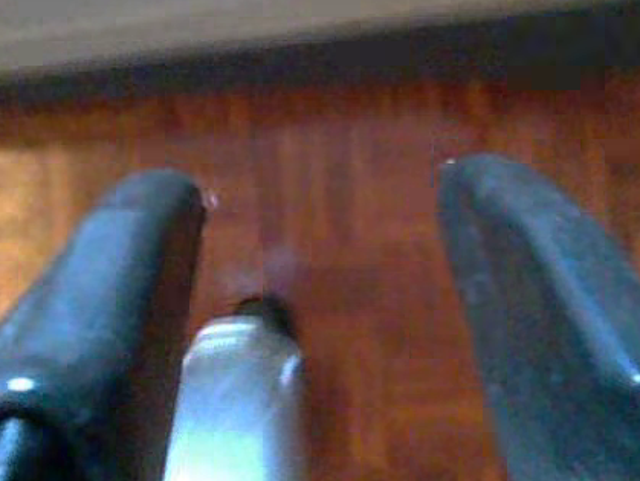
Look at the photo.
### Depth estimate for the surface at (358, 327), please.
Estimated at 26.6 in.

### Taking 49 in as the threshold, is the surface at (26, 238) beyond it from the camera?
no

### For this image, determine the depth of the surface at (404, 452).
It's roughly 27.3 in from the lens.

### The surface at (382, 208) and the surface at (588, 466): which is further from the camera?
Probably the surface at (382, 208).

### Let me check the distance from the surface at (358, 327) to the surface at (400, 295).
They're about 2.3 in apart.

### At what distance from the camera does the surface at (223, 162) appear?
It's 25.7 in away.

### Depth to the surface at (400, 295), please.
It's roughly 26.4 in from the lens.

